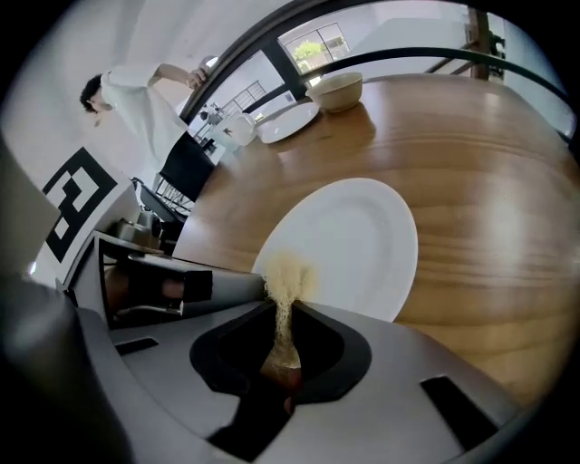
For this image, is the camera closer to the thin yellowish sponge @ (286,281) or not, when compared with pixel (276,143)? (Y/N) Y
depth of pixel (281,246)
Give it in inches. ~5 in
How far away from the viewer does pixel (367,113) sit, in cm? ~16 cm
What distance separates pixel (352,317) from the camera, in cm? ~7 cm
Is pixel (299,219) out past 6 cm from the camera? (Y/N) Y
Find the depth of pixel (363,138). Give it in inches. ~6 in
